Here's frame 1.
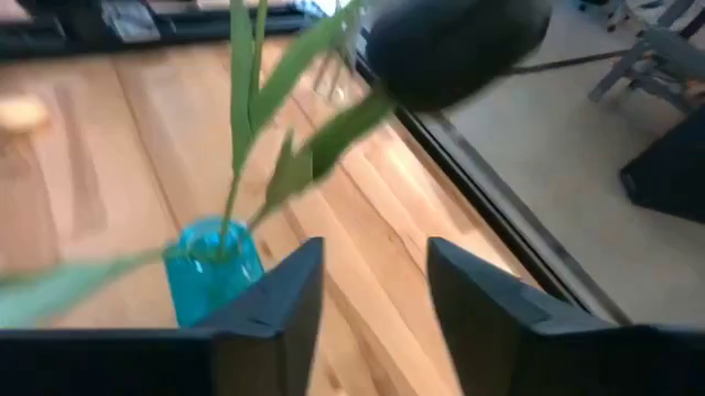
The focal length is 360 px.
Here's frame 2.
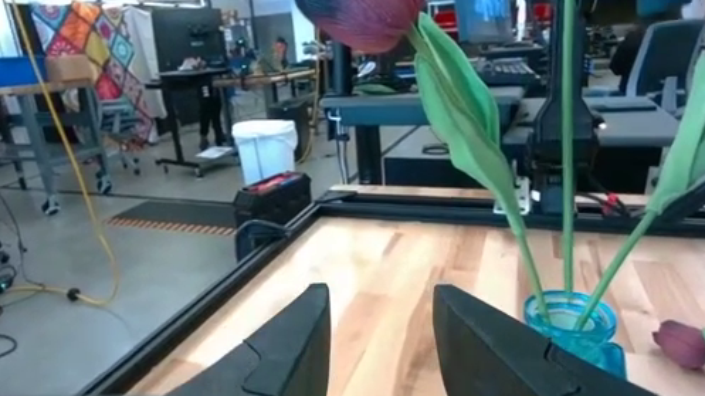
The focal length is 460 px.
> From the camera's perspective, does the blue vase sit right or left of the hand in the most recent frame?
right
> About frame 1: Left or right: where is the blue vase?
left
